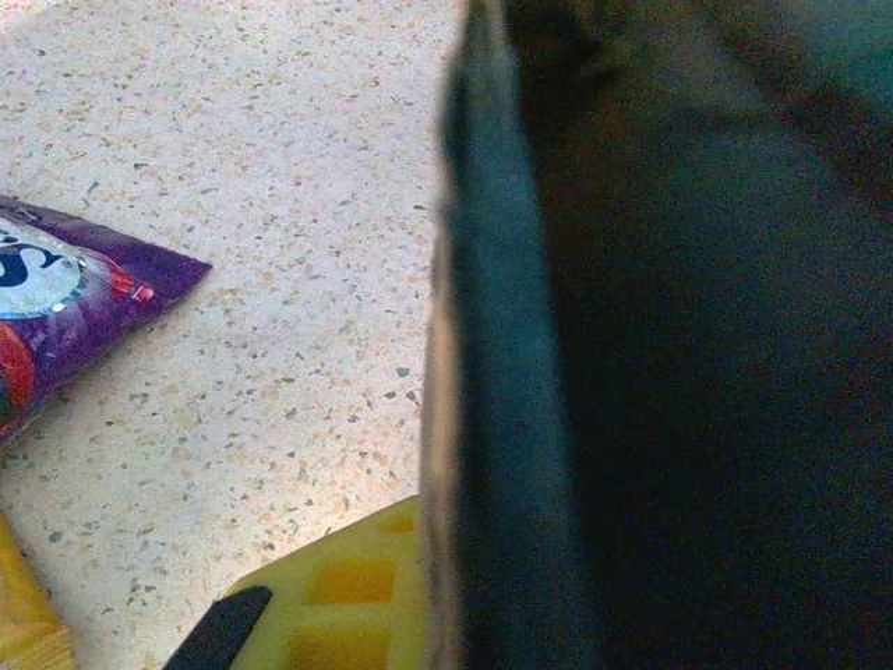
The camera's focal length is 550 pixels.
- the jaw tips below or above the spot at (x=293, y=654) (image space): above
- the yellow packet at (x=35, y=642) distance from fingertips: 4.5 in
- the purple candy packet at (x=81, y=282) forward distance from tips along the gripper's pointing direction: 3.1 in
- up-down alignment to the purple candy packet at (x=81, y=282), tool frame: up 0.6 in
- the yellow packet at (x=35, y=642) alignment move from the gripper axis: left 4.0 in, then down 2.1 in
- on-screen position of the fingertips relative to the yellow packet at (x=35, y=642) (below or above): above
